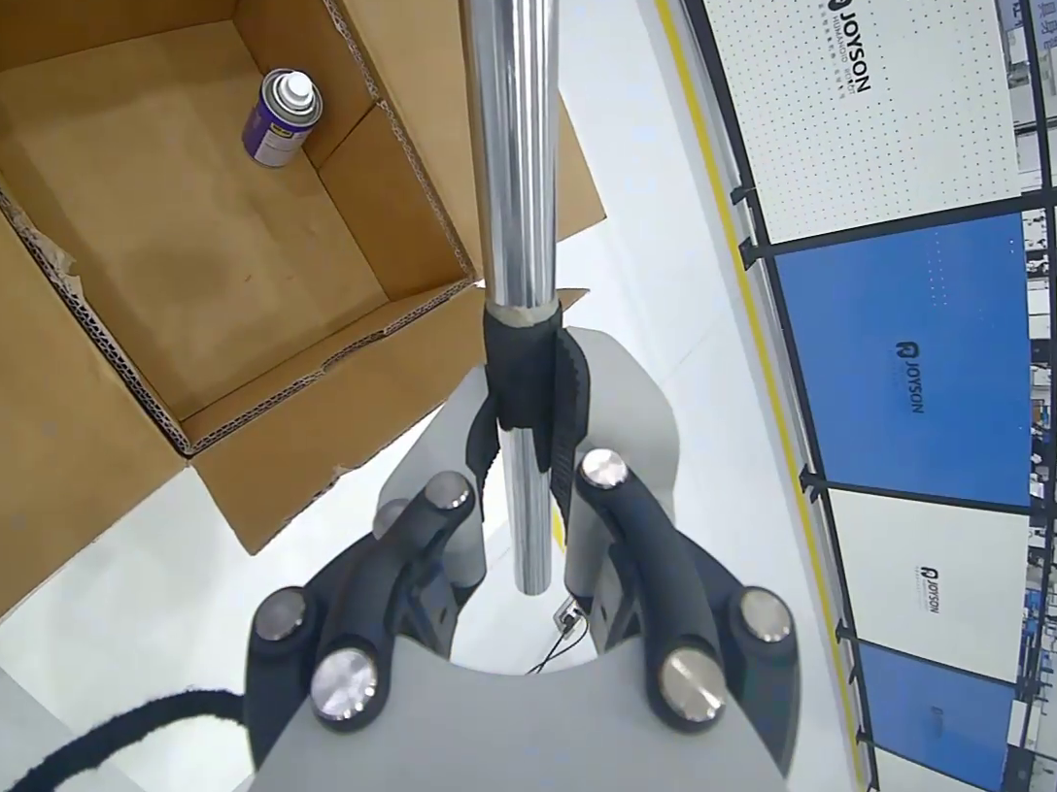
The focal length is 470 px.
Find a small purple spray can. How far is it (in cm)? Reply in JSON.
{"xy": [281, 115], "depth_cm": 34.6}
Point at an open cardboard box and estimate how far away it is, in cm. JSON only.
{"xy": [49, 375], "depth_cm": 21.9}
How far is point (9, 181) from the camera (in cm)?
31.0
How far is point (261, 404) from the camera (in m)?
0.31
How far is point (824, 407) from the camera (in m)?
2.49
